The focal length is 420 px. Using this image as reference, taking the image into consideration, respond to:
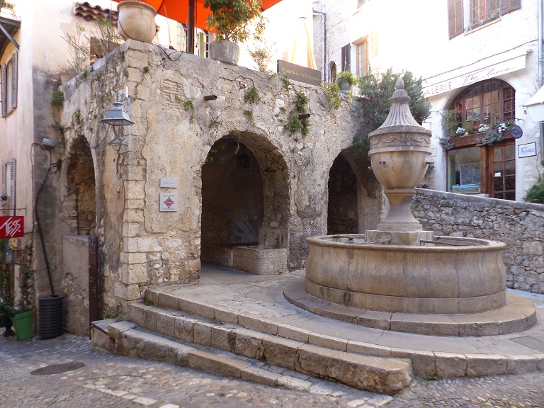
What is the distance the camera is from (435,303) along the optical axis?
4152 mm

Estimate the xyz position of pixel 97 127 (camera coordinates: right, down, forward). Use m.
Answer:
(-2.82, -1.24, 6.77)

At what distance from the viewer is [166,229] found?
6168mm

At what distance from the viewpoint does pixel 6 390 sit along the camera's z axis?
14.0ft

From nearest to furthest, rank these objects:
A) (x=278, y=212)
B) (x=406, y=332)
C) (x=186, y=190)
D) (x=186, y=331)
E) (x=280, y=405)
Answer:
1. (x=280, y=405)
2. (x=406, y=332)
3. (x=186, y=331)
4. (x=186, y=190)
5. (x=278, y=212)

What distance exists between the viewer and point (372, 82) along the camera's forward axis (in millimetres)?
9000

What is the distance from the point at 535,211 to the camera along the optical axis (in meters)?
6.91

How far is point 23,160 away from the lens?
28.8 ft

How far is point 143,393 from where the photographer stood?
11.8 feet

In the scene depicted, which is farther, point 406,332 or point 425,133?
point 425,133

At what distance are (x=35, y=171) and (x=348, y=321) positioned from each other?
22.9 feet

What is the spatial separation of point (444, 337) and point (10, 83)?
10.6 meters

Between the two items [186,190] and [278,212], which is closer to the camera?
[186,190]

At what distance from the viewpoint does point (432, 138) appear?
12758 mm

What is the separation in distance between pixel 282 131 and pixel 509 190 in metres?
6.79

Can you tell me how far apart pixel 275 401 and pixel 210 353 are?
3.93ft

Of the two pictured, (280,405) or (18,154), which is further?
(18,154)

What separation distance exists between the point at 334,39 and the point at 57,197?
1193 centimetres

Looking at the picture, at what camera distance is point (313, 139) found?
803 centimetres

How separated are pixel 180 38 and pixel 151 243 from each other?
24.2ft

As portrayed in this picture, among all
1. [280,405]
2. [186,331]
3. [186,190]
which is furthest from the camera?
[186,190]

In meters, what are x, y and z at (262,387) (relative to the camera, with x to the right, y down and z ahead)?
(-0.08, 1.53, 3.50)

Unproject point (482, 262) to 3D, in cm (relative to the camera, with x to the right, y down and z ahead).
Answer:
(218, 61, 434)
